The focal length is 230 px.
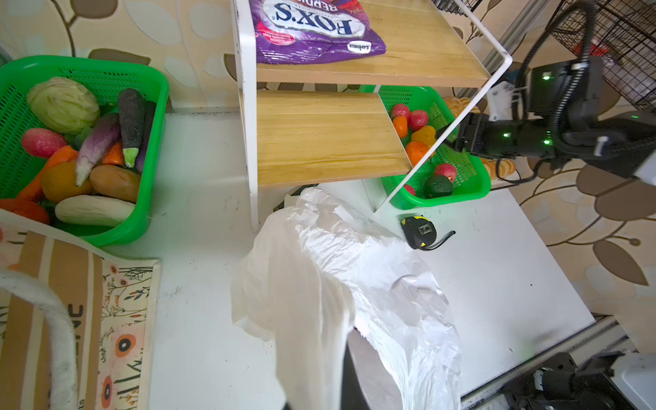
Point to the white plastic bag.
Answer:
(319, 284)

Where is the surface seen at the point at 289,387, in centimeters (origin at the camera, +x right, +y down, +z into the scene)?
(-1.0, 4.7, 6.3)

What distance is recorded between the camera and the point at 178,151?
0.520 meters

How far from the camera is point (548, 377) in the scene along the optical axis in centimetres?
42.7

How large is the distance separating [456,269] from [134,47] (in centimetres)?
82.9

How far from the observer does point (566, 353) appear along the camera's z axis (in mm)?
493

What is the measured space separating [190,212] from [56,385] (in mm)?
290

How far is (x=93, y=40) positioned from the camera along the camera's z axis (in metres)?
0.440

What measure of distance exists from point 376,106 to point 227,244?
407mm

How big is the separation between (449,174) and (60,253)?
72.3 cm

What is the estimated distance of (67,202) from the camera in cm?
37.4

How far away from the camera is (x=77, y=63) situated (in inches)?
17.60

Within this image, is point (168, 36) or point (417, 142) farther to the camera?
point (417, 142)

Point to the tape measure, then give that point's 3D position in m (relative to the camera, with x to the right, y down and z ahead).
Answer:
(419,232), at (0.209, 0.060, 0.522)

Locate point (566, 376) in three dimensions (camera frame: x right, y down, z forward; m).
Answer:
(0.421, 0.282, 0.400)

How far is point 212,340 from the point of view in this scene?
376 millimetres

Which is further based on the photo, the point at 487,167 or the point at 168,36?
the point at 487,167

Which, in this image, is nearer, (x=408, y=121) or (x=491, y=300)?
(x=491, y=300)

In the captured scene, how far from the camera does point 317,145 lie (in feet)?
1.307
